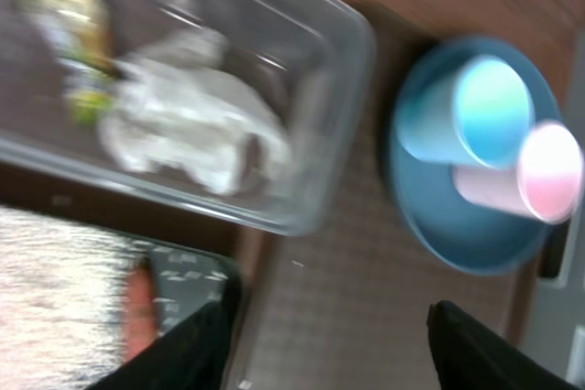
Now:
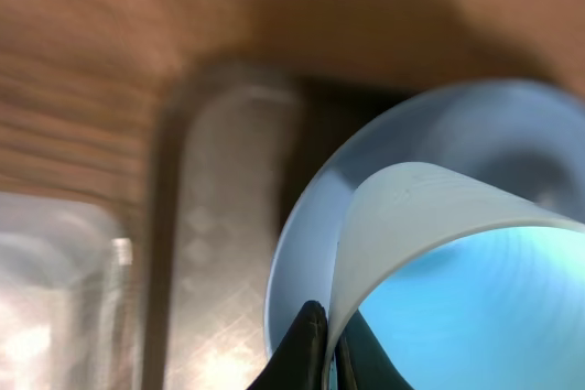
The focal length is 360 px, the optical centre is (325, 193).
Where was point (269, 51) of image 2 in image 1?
[382, 12]
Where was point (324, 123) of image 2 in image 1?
[403, 58]
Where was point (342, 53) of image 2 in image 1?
[414, 25]
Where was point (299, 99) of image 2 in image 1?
[392, 41]
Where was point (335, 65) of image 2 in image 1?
[411, 30]
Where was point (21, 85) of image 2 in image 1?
out of view
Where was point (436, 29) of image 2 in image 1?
[458, 27]
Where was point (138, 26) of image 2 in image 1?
out of view
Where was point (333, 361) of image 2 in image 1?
on the gripper
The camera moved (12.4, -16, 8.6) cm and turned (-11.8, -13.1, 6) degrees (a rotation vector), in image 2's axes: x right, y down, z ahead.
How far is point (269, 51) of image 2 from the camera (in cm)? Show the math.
Same point in image 1: (382, 12)
Lens distortion: small
Without the rotation = (382, 12) rotated by (11.8, 13.1, -6) degrees = (458, -121)
Disparity in x = 458 - 269 = 189 px
Pixels from centre = 458 - 325 = 133 px
Depth = (focal length * move right - pixels from centre * move ahead) / disparity = (360 * 12.4 - 133 * 8.6) / 189 = (4464 - 1143.8) / 189 = 3320.2 / 189 = 17.6 cm
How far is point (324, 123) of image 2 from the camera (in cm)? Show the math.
Same point in image 1: (403, 58)
Lens distortion: small
Without the rotation = (403, 58) rotated by (11.8, 13.1, -6) degrees = (488, -66)
Disparity in y = -66 - 123 = -189 px
Pixels from centre = -66 - 193 = -259 px
Depth = (focal length * move down - pixels from centre * move ahead) / disparity = (360 * (-16) - (-259) * 8.6) / (-189) = (-5760 - (-2227.4)) / (-189) = -3532.6 / (-189) = 18.7 cm
